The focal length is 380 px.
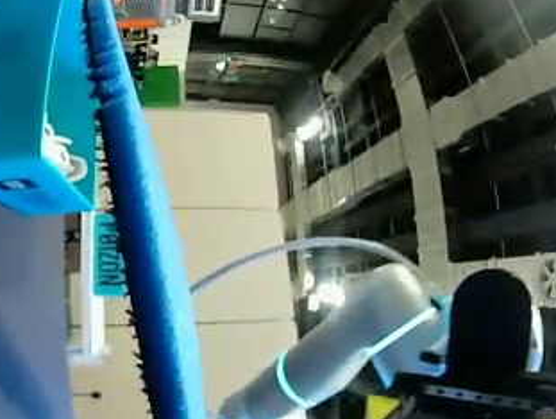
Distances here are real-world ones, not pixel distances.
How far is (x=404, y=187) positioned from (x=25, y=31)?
660.4cm

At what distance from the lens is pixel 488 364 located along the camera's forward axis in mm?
222

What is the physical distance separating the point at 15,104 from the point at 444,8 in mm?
7105

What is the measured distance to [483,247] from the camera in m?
4.937

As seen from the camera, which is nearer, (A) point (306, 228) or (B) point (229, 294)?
(B) point (229, 294)

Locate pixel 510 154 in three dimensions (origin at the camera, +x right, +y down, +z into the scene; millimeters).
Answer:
(3345, -944, 4659)

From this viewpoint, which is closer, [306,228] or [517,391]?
[517,391]

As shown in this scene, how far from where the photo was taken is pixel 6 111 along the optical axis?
317 mm

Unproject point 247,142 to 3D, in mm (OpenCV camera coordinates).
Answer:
(-212, -503, 2799)

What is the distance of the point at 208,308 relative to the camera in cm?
223.5

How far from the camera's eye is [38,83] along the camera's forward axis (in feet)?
1.088

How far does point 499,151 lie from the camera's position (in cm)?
483.1

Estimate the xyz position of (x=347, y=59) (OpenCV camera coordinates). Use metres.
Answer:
(1.583, -3.212, 7.597)

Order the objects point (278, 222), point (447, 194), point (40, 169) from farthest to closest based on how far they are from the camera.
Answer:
point (447, 194) → point (278, 222) → point (40, 169)

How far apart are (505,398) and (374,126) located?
7.311m

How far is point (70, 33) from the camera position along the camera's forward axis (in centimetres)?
53.4

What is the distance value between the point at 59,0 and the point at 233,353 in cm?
212.4

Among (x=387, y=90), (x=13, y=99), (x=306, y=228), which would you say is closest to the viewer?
(x=13, y=99)

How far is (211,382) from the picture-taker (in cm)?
202.4

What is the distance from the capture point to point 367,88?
24.094 ft

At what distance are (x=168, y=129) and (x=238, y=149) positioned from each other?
0.523 m

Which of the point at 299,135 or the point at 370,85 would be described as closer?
the point at 370,85

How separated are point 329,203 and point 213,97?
12.065ft
